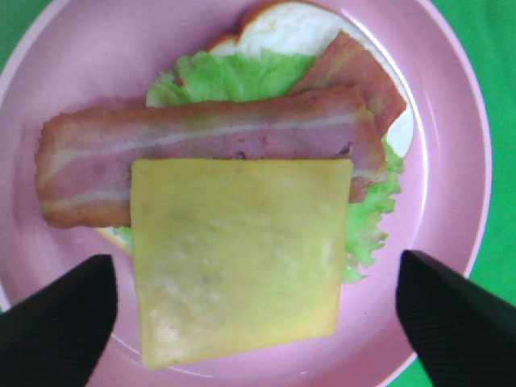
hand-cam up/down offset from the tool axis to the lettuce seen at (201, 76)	2.1 inches up
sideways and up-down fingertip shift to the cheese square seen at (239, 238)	0.2 inches to the left, then 0.0 inches up
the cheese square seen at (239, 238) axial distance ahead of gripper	0.9 inches
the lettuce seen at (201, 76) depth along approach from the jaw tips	2.1 inches
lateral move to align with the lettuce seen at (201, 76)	0.8 inches to the left
